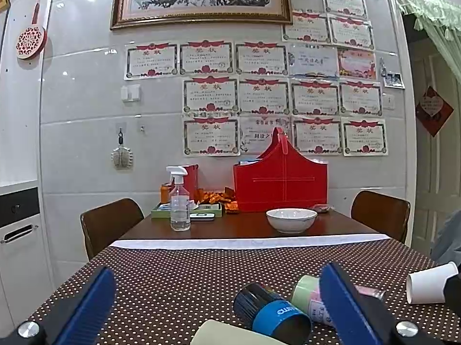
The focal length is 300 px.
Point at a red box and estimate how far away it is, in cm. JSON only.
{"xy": [279, 180], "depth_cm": 128.1}
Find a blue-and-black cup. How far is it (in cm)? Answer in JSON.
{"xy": [274, 315], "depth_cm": 33.7}
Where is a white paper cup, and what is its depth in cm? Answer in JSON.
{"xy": [431, 284], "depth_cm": 37.9}
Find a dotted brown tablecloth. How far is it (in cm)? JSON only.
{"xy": [165, 300], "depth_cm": 49.7}
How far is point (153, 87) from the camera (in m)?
1.451
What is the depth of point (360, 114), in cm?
144.3
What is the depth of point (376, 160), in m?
1.467
